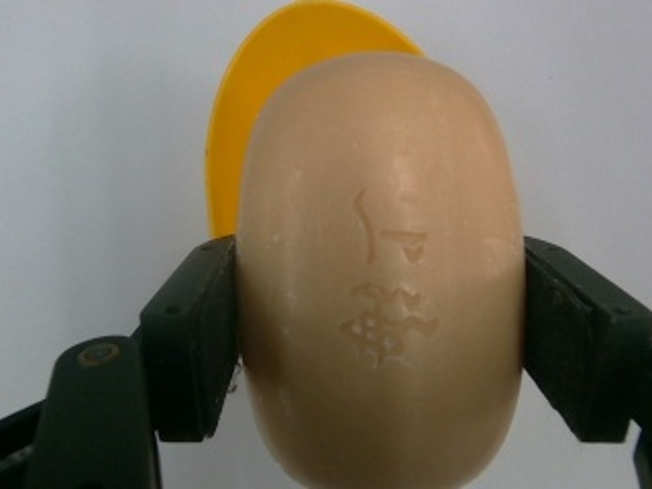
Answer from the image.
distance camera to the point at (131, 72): 18 centimetres
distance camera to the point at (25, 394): 17 centimetres
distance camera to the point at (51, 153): 18 centimetres
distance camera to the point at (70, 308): 17 centimetres
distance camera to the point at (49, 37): 18 centimetres
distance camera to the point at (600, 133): 17 centimetres
